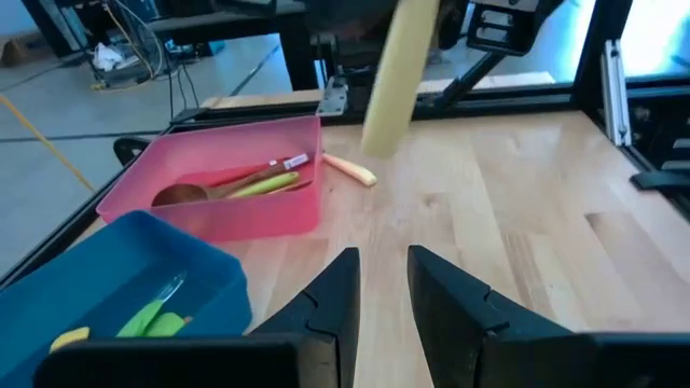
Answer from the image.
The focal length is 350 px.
distance camera to pixel (x=44, y=261)	0.420m
farther from lens, pixel (x=392, y=307) or pixel (x=663, y=207)	Pixel (x=663, y=207)
est. distance pixel (x=663, y=207) to pixel (x=270, y=152)	0.495m
